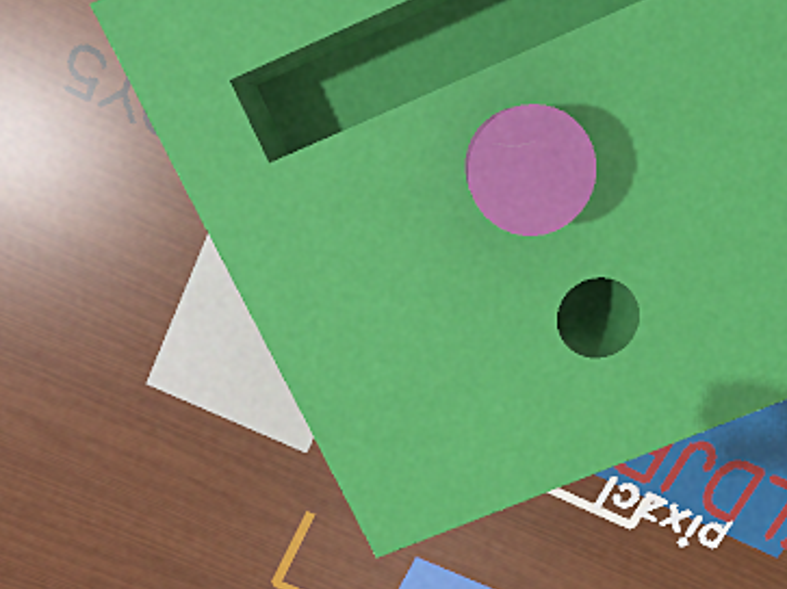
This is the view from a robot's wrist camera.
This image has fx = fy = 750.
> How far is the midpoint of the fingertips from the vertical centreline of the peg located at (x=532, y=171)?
approximately 0.06 meters
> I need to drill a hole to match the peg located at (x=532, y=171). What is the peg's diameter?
approximately 0.03 meters
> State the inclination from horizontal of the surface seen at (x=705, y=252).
approximately 0 degrees
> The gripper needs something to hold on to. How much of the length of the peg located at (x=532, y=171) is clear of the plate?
approximately 0.02 meters
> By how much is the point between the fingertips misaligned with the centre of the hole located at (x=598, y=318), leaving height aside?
approximately 0.04 meters
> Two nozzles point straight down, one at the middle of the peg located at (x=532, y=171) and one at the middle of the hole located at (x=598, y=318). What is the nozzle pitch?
approximately 0.05 meters
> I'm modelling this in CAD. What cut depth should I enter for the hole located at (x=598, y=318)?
approximately 0.04 meters
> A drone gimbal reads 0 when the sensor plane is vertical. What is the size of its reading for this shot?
approximately 77 degrees
